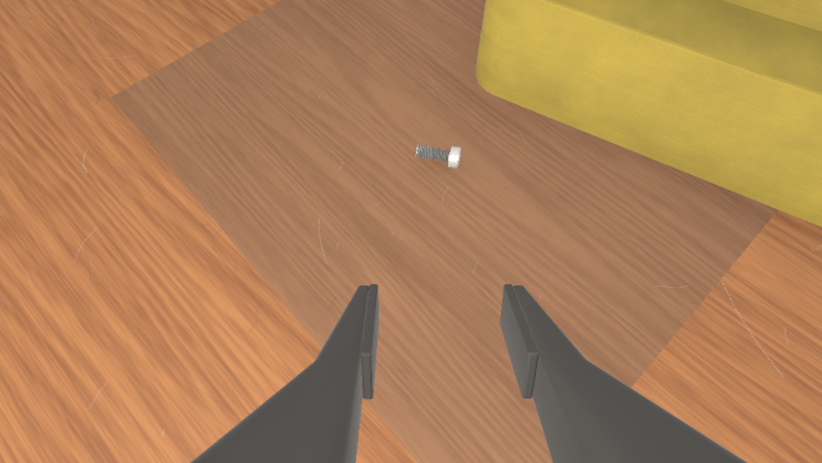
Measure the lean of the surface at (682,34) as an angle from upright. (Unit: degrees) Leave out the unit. 90
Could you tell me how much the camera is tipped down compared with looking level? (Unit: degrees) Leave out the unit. 64
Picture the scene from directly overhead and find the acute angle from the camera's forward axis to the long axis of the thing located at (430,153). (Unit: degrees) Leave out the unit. 77
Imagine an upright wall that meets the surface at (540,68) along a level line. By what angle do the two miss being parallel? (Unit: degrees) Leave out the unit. 0
